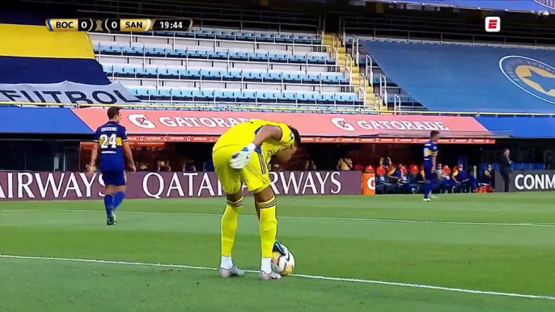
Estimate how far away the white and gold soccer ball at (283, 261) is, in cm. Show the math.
Endpoints: (285, 248), (284, 275)
True size ≈ 25.0 cm
Size in the image = √((285 − 284)² + (275 − 248)²) = 27 px
Focal length ≈ 980 px
Distance from the camera = focal length × true size / size in the image = 980 × 25.0 / 27 = 907.4 cm
